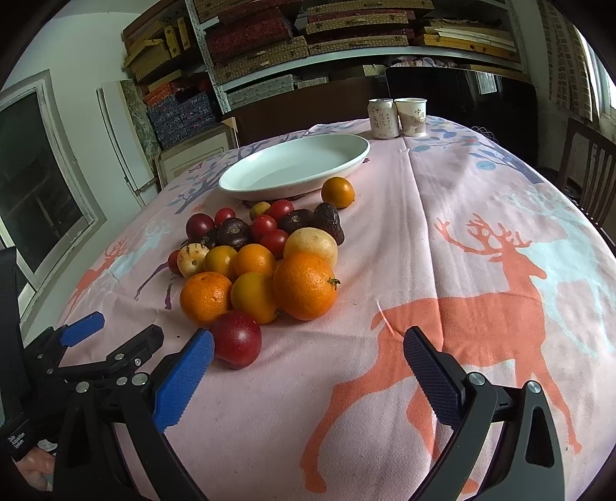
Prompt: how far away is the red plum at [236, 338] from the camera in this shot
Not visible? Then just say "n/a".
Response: ~0.132 meters

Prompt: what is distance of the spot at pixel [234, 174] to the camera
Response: ~0.401 meters

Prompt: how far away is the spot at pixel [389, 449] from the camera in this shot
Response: ~0.087 meters

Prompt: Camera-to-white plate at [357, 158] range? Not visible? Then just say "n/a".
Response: ~0.287 meters

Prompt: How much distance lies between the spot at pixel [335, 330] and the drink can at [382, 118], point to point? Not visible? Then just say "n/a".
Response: ~0.455 meters

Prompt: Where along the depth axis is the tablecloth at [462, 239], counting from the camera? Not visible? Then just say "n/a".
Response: ~0.184 meters

